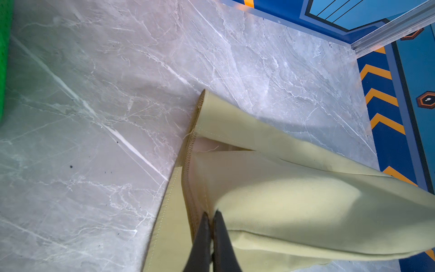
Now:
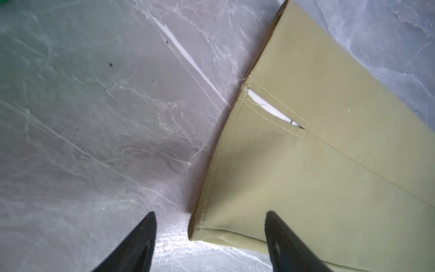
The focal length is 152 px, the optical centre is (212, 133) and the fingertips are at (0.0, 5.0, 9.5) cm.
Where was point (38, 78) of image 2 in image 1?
[9, 187]
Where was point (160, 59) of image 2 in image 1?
[112, 155]
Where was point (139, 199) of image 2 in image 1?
[92, 269]
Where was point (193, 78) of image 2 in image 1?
[138, 164]
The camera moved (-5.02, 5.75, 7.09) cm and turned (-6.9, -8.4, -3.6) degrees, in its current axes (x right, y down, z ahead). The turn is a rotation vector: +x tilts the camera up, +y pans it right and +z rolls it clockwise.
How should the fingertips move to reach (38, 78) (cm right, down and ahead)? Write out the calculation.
Match in image 1: (9, 187)
Lens distortion: small, but non-square pixels can throw off triangulation
Depth by eye ≈ 11.4 cm
Right of the camera ≈ -13.1 cm
Down from the camera ≈ -3.9 cm
Offset = (right, down, depth) − fingertips = (-13.1, -3.9, 11.4) − (0.0, 5.0, 9.5) = (-13.1, -8.9, 1.9) cm
If I closed now, would that point be between the fingertips? no
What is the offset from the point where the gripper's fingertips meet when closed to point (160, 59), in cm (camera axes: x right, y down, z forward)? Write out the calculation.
Match in image 1: (112, 155)
Lens distortion: small, but non-square pixels can throw off triangulation
Depth by eye ≈ 13.8 cm
Right of the camera ≈ -4.7 cm
Down from the camera ≈ -6.3 cm
Offset = (right, down, depth) − fingertips = (-4.7, -6.3, 13.8) − (0.0, 5.0, 9.5) = (-4.7, -11.3, 4.3) cm
If I closed now, would that point be between the fingertips? no
